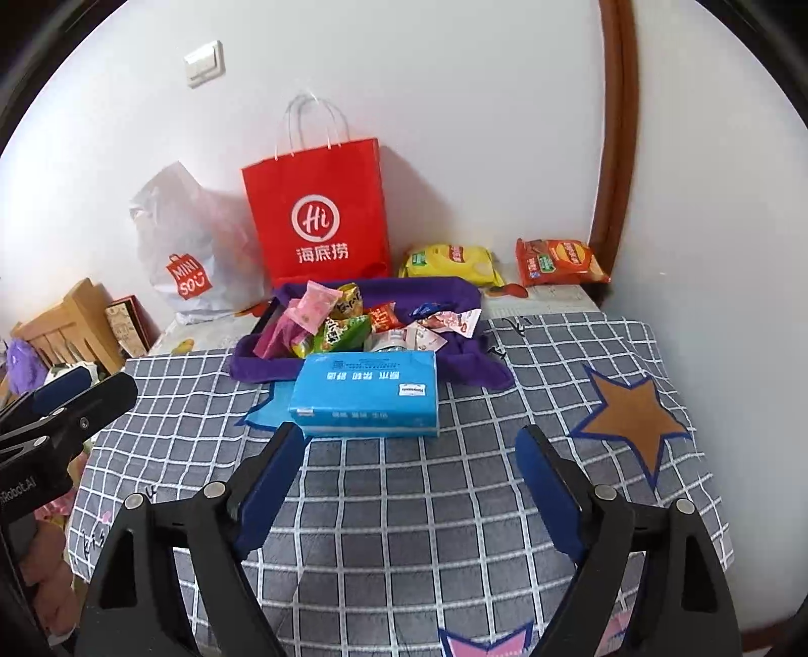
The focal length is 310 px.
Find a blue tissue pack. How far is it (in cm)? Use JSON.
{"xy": [352, 393], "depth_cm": 31.2}
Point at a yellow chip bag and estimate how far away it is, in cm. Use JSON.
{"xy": [472, 263], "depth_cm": 56.1}
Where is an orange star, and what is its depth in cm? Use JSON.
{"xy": [632, 416], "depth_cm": 31.2}
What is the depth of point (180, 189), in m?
0.369
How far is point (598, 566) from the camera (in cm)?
4.3
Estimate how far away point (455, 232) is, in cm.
61.1
